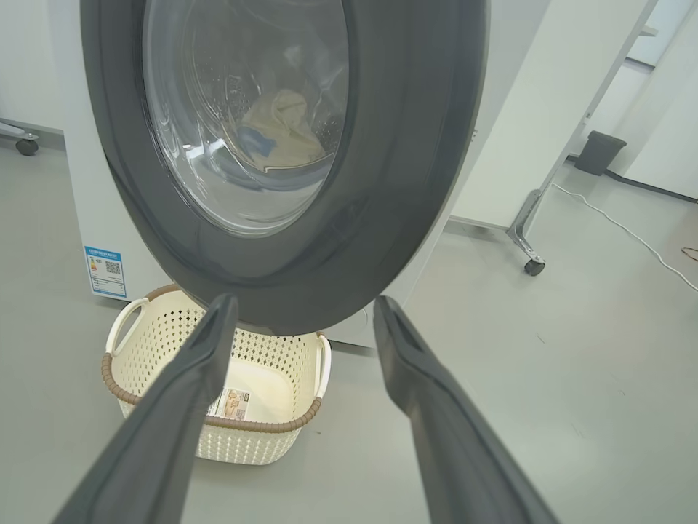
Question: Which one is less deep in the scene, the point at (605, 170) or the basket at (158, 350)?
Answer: The basket at (158, 350)

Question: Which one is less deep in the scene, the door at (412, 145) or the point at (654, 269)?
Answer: The door at (412, 145)

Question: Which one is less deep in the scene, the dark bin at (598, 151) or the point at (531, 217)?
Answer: The point at (531, 217)

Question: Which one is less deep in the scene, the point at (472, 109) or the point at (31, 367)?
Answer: The point at (472, 109)

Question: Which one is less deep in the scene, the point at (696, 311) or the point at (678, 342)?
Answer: The point at (678, 342)

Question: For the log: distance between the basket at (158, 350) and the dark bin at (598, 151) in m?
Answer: Approximately 3.68 m

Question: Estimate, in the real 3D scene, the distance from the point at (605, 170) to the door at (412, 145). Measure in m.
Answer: Approximately 3.80 m

